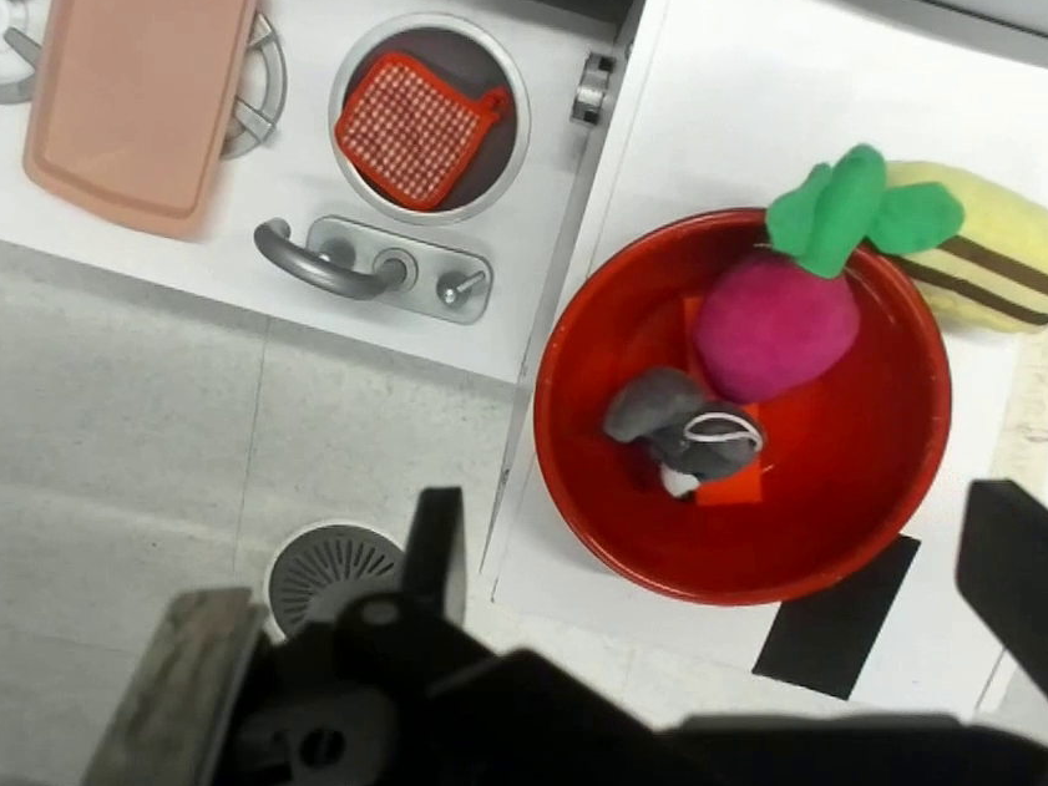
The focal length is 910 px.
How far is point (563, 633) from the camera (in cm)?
139.6
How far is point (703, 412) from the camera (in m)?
0.362
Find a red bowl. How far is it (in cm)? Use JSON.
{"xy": [849, 457], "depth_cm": 39.3}
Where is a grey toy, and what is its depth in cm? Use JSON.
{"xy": [699, 432], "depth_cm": 36.0}
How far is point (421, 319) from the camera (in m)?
0.799
